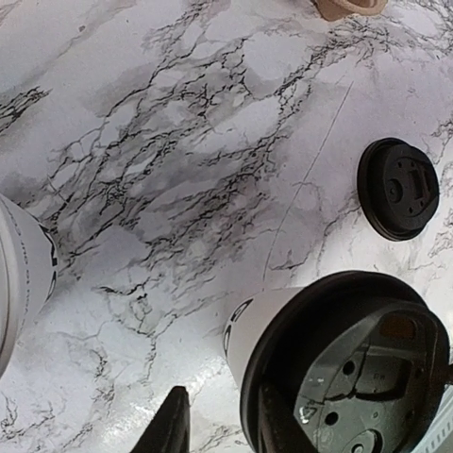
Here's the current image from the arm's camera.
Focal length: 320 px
<question>Turn the photo upside down with a half-turn. Is the round black plastic lid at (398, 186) then to the right or left of the lidless white cup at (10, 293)?</question>
<answer>left</answer>
<question>If the lidless white cup and the round black plastic lid were lined up directly in front of the lens without changing how far each is from it, which would stay fully visible, the round black plastic lid or the lidless white cup?</question>
<answer>the lidless white cup</answer>
<question>For the shortest reach from an image edge to the lidless white cup, should the arm enter from the left or right edge?</question>
<answer>left</answer>
<question>Would the round black plastic lid need a longer hook than the lidless white cup to pull it in to the camera?</question>
<answer>yes</answer>
